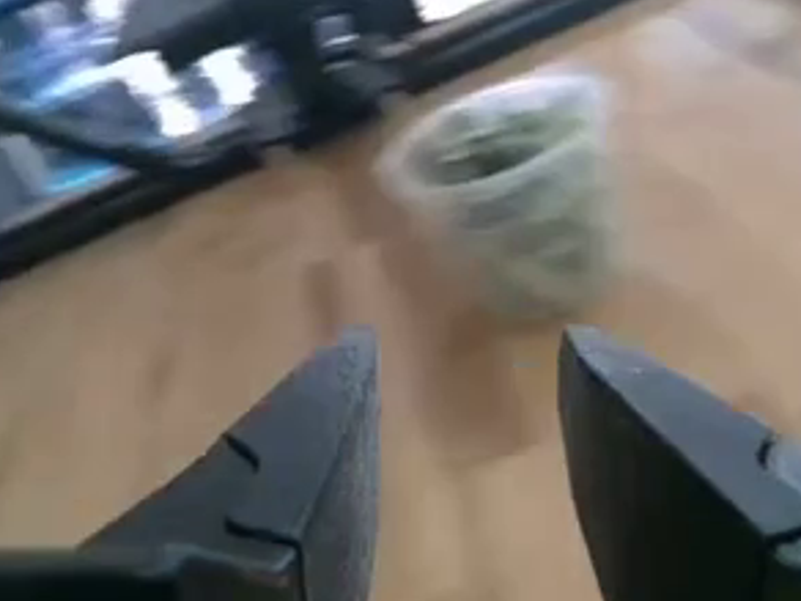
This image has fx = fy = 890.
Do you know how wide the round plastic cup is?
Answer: 93 mm
